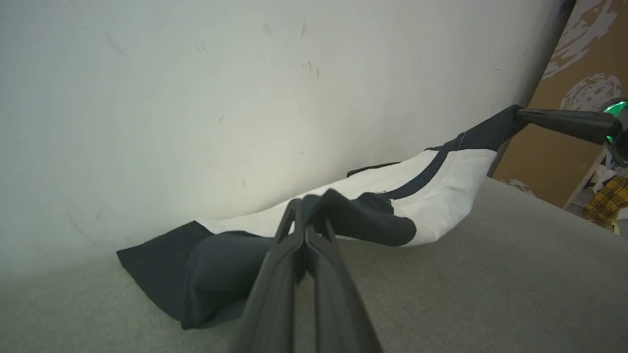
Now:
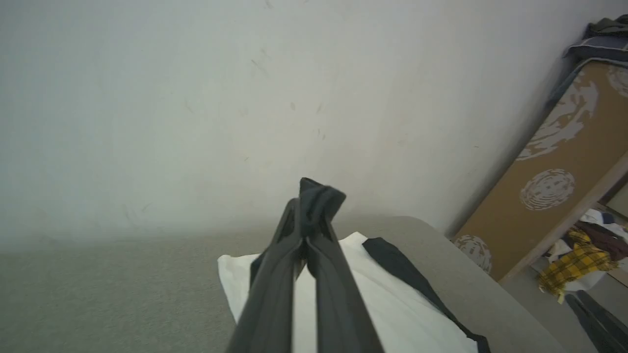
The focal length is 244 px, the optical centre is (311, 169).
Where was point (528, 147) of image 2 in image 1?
[553, 60]
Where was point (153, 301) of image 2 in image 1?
[99, 341]
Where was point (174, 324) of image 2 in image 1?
out of view
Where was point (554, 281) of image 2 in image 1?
[604, 211]
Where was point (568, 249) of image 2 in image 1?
[612, 173]
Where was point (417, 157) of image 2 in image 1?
[435, 90]
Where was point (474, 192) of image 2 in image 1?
hidden
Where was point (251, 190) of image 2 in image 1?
[240, 164]
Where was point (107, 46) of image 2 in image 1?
out of view
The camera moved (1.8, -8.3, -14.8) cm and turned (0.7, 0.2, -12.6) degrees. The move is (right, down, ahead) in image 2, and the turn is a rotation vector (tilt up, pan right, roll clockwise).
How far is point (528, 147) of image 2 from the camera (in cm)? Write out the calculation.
Match in image 1: (553, 60)
Lens distortion: too large to triangulate
Estimated depth ≈ 91.4 cm
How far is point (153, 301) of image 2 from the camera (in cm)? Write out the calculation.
Match in image 1: (99, 341)
Lens distortion: too large to triangulate
Estimated depth ≈ 34.0 cm
